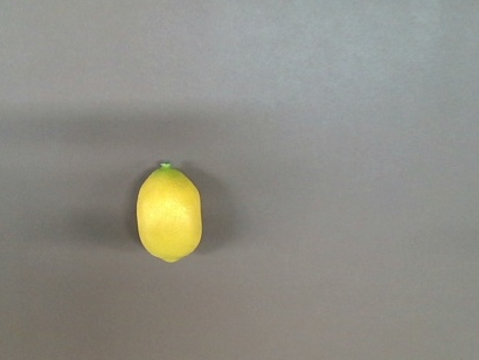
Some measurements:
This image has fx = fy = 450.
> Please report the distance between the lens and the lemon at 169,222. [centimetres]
39.7 cm
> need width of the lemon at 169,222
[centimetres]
5.7 cm
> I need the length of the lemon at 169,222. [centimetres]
9.3 cm
